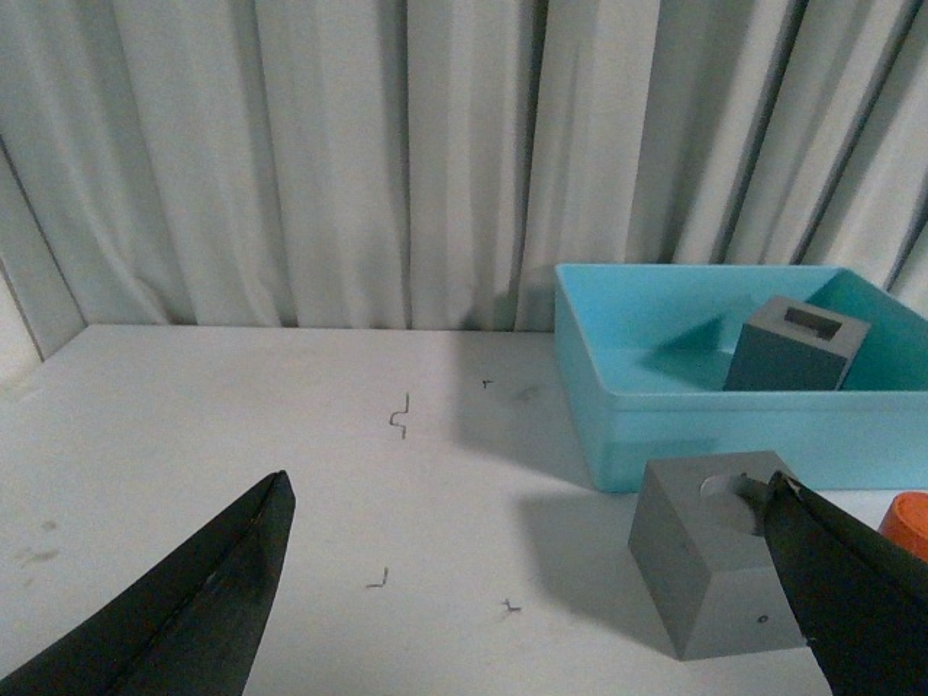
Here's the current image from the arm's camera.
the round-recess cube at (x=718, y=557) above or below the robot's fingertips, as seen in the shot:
below
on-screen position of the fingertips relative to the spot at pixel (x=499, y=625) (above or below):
above
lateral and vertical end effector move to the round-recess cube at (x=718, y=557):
right by 0.127 m / down by 0.176 m
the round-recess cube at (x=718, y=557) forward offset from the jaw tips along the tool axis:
0.134 m
